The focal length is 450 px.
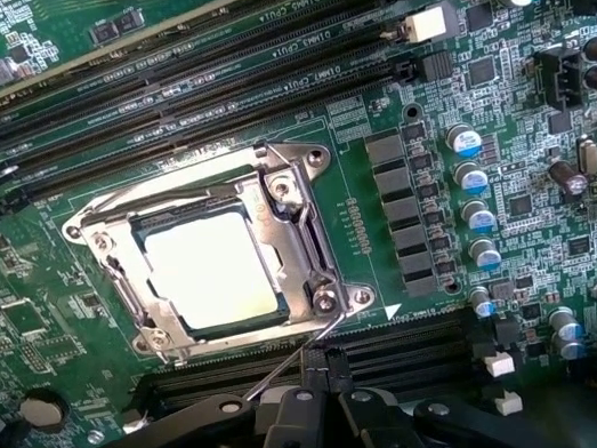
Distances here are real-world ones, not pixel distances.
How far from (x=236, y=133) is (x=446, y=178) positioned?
0.069m

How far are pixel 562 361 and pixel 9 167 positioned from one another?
215 millimetres

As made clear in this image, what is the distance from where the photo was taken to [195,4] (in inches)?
5.01

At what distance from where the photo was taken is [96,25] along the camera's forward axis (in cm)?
13.2

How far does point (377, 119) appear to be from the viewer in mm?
139

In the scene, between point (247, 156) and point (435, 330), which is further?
point (435, 330)

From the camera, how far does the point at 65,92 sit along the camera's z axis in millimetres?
140

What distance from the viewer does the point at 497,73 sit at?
0.429 ft

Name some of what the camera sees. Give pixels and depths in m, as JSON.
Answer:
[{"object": "cpu", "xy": [214, 268], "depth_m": 0.158}, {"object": "thin socket lever", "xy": [279, 369], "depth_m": 0.179}, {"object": "green motherboard", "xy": [436, 96], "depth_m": 0.135}]

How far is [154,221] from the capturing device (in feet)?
0.504

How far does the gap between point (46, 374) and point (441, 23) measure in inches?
8.30

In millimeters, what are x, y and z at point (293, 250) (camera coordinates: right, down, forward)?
(-2, 9, 153)

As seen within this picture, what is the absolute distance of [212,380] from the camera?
0.618 ft

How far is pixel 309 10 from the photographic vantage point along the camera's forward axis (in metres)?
0.120

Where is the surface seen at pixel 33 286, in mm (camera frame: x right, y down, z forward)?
(-107, 25, 178)

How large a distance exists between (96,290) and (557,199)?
6.72 inches

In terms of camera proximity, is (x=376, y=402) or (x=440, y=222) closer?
(x=376, y=402)

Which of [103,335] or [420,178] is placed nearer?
[420,178]
